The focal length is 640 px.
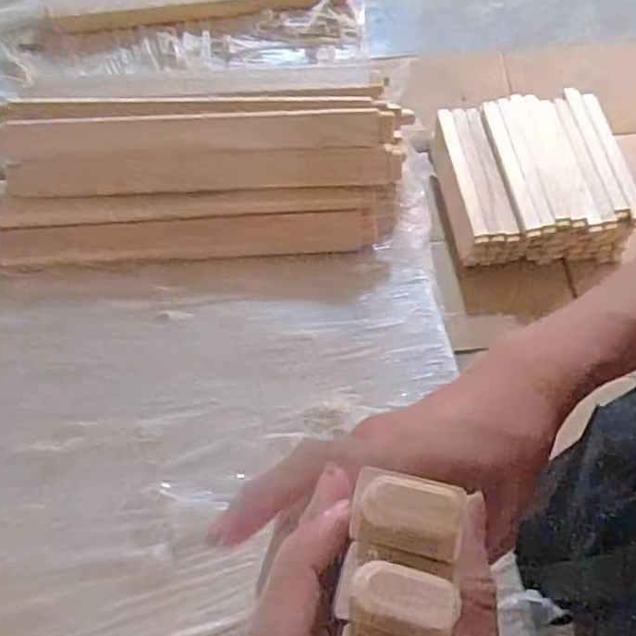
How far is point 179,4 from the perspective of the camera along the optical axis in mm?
671

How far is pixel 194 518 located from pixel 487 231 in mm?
949

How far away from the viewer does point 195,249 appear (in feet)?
1.79

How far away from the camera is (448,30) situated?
193.6 centimetres

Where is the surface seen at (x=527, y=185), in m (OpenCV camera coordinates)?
(0.423, -0.268, 1.303)

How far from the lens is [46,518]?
461mm

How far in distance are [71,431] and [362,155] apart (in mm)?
325

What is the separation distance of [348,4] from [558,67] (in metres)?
1.11

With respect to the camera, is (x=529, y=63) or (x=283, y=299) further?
(x=529, y=63)

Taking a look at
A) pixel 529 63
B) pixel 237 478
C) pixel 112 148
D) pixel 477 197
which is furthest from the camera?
pixel 529 63

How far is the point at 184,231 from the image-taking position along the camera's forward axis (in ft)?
1.79

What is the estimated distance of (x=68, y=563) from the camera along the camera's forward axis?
0.45 m

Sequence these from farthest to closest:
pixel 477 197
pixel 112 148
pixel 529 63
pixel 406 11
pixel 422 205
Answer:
pixel 406 11 → pixel 529 63 → pixel 477 197 → pixel 422 205 → pixel 112 148

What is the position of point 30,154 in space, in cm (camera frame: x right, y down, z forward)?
(-23.9, -13.6, 53.3)

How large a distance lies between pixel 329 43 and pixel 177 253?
295 mm

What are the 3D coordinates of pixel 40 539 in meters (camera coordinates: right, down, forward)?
(-0.199, 0.158, 0.455)

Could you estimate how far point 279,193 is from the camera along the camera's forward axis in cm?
54.8

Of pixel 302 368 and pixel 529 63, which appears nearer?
pixel 302 368

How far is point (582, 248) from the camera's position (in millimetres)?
1336

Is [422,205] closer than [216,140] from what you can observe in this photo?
No

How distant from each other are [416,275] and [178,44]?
0.34 meters

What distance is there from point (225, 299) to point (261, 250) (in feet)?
0.18

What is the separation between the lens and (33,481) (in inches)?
18.49
